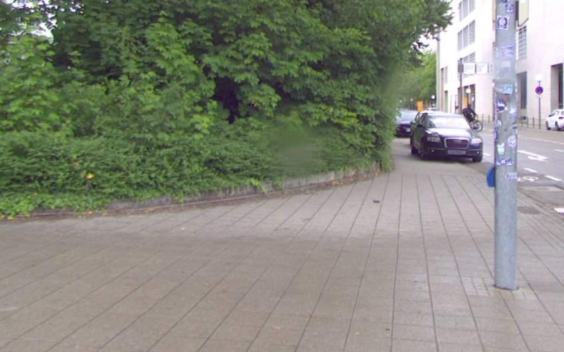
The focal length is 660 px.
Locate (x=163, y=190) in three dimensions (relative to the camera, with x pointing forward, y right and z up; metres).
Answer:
(9.61, -1.70, -0.19)

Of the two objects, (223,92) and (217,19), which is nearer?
(217,19)

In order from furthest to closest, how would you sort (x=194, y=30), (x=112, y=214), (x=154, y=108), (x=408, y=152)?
(x=408, y=152)
(x=194, y=30)
(x=154, y=108)
(x=112, y=214)

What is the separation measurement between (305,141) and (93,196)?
4.58 metres

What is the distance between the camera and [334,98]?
43.0ft

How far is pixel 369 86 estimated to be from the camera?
48.7 feet

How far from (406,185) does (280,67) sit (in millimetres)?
3313

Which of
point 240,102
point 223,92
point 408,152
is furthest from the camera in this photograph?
point 408,152

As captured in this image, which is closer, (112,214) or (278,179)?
(112,214)

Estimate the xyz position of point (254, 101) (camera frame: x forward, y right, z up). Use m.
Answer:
(11.45, -0.48, 1.26)

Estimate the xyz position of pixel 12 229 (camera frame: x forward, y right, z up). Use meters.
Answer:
(7.81, -3.11, -0.58)

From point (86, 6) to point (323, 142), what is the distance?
17.1ft

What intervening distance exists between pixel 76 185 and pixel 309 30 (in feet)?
18.1

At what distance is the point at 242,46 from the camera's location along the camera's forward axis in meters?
11.6

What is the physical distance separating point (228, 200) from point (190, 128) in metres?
1.29

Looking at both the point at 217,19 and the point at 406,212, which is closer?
the point at 406,212

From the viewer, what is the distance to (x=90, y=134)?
10192 millimetres

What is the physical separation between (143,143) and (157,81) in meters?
1.69

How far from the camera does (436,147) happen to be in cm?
1968

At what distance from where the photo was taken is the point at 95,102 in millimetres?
11499

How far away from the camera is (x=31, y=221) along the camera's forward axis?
8211mm

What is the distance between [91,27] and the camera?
12252 mm

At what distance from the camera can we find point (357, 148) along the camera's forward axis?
14.6m
